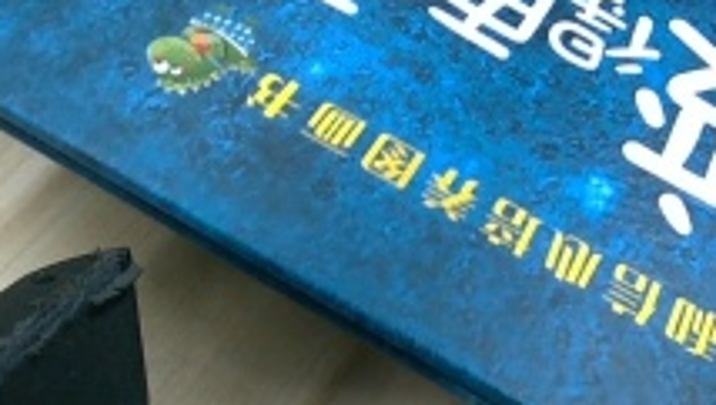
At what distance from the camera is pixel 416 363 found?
8.5 centimetres

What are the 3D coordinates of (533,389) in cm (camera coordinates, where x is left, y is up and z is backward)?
(-2.1, -2.2, -8.2)

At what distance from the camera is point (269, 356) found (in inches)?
5.33

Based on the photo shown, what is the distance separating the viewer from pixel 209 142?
0.317ft

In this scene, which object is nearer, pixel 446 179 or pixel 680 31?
pixel 446 179

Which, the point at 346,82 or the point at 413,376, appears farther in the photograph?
the point at 413,376

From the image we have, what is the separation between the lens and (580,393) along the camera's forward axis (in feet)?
0.271

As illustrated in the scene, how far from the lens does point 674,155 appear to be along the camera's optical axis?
10.4 cm

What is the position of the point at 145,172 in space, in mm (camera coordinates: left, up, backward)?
(26, 4, -93)

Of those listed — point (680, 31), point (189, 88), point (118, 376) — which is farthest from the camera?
point (680, 31)

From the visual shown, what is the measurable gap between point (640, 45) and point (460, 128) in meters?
0.042

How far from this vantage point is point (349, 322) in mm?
87

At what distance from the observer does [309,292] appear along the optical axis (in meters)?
0.087

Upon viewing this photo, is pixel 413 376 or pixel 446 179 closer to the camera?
pixel 446 179

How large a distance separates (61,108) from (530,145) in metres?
0.062

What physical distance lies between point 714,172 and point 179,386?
0.316 ft

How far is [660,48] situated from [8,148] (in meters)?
0.126

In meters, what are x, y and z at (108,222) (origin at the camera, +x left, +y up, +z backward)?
(0.048, -0.004, -0.146)

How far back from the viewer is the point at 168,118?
0.321 feet

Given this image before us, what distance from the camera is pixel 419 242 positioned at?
0.091 metres

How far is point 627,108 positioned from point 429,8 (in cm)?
3.5

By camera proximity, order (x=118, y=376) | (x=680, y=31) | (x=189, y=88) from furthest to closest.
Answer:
(x=680, y=31) > (x=189, y=88) > (x=118, y=376)

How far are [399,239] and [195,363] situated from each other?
0.196ft
